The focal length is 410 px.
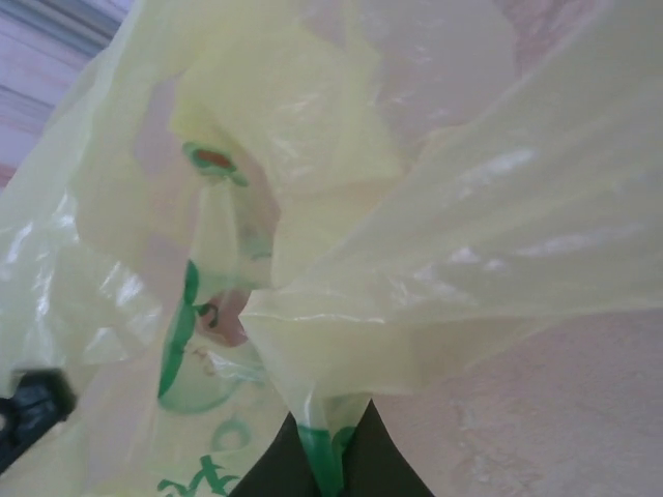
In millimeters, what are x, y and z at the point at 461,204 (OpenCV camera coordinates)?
(75, -24, 231)

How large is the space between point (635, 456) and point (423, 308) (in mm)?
107

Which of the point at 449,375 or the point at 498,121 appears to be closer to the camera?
the point at 449,375

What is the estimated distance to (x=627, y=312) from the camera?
15.6cm

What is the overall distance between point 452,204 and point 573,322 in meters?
0.092

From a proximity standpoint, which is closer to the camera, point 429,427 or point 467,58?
point 429,427

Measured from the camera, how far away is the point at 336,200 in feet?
0.949

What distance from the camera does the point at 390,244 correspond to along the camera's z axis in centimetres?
24.3

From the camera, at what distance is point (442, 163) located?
243mm

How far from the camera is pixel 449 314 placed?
0.725ft

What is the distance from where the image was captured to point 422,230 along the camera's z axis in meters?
0.237

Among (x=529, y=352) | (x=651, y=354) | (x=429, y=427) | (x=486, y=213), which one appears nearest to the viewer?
(x=651, y=354)

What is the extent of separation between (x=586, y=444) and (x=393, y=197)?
0.157 m

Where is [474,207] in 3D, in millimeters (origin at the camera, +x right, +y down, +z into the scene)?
(81, -21, 227)

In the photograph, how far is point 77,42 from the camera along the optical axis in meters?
0.616

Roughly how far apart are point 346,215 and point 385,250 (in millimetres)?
48

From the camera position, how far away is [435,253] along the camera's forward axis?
0.228 m

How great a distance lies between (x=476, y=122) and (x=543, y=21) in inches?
2.27

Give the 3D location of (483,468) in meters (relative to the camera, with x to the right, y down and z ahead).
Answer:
(0.067, 0.097, 0.176)

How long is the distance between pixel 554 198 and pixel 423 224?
0.069 meters

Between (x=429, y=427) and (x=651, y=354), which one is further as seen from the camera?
(x=429, y=427)

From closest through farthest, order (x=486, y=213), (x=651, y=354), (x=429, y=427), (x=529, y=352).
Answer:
(x=651, y=354) < (x=529, y=352) < (x=429, y=427) < (x=486, y=213)

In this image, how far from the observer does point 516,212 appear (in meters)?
0.216
